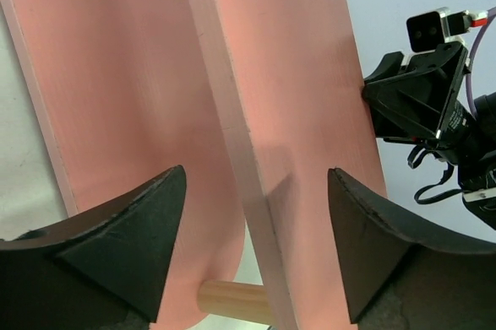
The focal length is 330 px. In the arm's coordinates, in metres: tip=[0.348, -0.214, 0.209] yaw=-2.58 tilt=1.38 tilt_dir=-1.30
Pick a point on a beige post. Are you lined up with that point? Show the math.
Beige post: at (232, 300)
Going straight down, the gripper lands at: (256, 172)
Gap right in the picture ≈ 0.129 m, ignoring height (the point only appears left of the landing spot because of the viewpoint)
Gap up in the picture ≈ -0.074 m
Picture right, in the arm's axes = (cos(yaw), sin(yaw)) = (cos(-2.58), sin(-2.58)) = (-0.846, -0.533)
Picture up, in the arm's axes = (-sin(yaw), cos(yaw)) = (0.533, -0.846)
Move = gap right · picture right + gap up · picture up = 0.129 · (-0.846, -0.533) + (-0.074) · (0.533, -0.846) = (-0.149, -0.006) m
Goal = tip + move = (0.348, -0.214) + (-0.149, -0.006) = (0.199, -0.220) m
Length of the move = √((-0.149)² + (-0.006)²) = 0.149 m
Lined up (within 0.02 m)? 0.149 ≥ 0.02, so no
